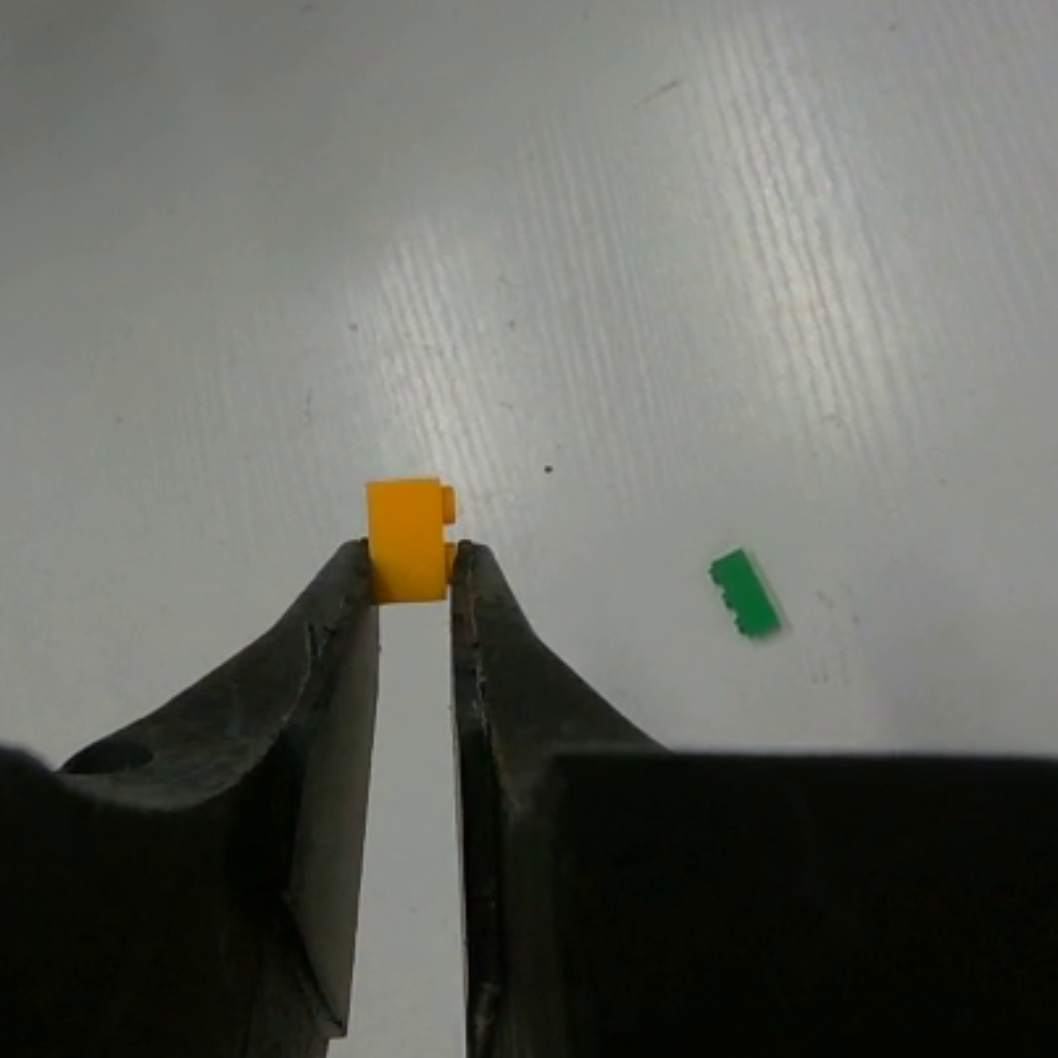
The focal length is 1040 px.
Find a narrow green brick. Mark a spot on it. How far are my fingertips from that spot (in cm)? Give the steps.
Where the fingertips would meet: at (415, 567), depth ≈ 14.9 cm
Narrow green brick: at (743, 590), depth ≈ 29.7 cm
Forward = object depth − fingertip depth = 29.7 − 14.9 = 14.8 cm
Right of the fingertips ≈ 8.9 cm
Down from the fingertips ≈ 2.5 cm
Total distance = √(forward² + right² + down²) = √(14.8² + 8.9² + 2.5²) = 17.4 cm
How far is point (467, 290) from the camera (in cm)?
33.8
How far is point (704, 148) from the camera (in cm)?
31.6
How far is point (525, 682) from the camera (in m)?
0.093
